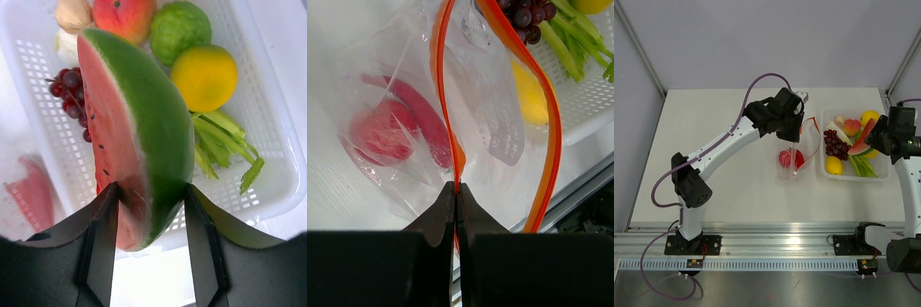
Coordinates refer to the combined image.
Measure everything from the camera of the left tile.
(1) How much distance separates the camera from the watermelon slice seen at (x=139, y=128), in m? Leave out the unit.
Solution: 0.11
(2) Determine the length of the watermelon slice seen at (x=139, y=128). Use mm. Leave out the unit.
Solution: 104
